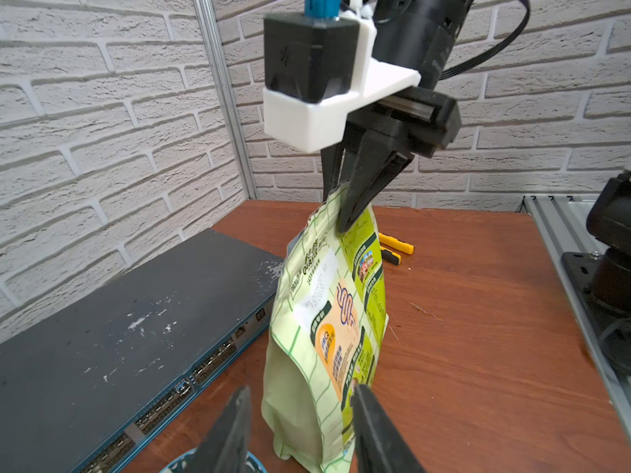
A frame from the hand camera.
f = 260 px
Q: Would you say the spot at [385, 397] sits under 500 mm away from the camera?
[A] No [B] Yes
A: [B] Yes
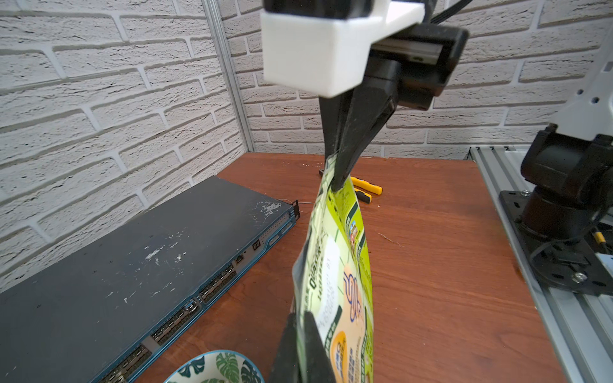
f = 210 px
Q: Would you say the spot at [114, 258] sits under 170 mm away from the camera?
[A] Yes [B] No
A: [B] No
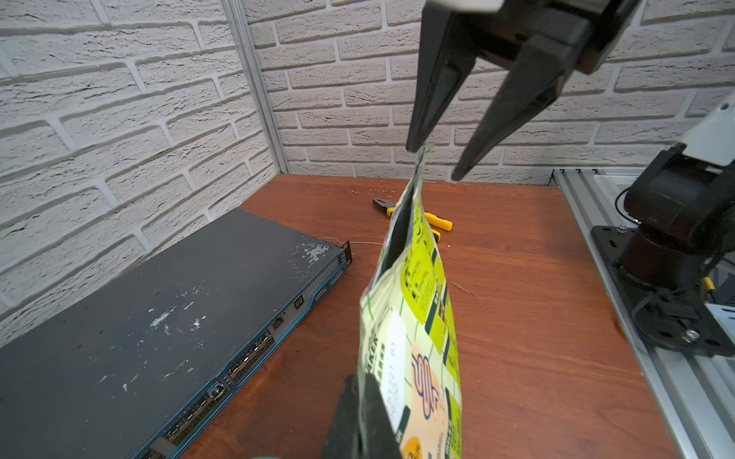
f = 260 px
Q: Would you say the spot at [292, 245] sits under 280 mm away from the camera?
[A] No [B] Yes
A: [A] No
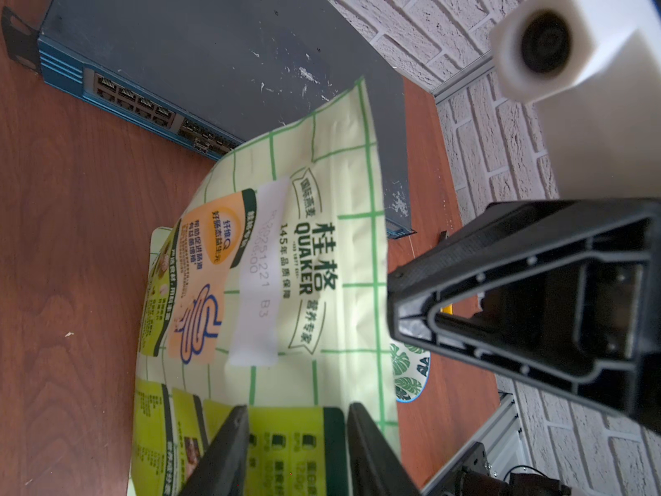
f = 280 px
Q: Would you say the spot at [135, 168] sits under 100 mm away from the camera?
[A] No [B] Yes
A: [A] No
